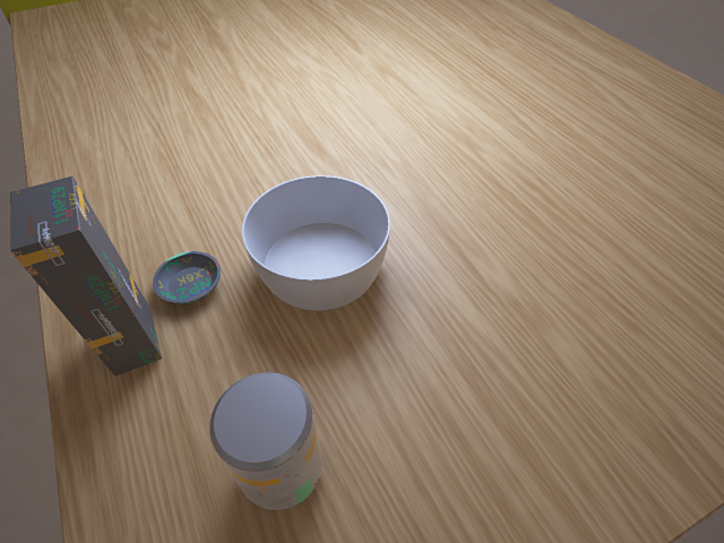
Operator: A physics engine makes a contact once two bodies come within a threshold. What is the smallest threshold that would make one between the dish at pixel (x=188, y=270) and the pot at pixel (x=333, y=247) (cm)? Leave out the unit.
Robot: 4.1
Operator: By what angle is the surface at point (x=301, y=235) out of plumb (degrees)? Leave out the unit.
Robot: 90
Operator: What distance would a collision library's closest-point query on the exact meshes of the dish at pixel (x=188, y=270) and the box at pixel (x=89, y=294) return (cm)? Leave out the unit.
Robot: 1.3
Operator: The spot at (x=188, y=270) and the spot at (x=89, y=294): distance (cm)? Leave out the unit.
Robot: 17.5
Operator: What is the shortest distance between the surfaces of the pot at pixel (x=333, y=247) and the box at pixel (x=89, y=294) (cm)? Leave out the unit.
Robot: 11.7
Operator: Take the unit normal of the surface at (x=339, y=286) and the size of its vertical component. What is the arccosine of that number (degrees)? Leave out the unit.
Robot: 85
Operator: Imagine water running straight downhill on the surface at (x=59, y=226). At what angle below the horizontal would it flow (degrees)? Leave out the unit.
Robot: 0
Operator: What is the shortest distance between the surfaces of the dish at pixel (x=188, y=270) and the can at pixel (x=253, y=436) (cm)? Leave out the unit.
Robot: 17.0
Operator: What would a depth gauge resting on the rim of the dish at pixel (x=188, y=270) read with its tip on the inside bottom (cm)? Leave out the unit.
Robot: 1.3
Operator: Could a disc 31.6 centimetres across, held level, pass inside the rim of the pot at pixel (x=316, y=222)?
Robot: no
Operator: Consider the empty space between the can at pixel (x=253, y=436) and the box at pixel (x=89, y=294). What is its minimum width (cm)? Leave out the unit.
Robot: 13.7
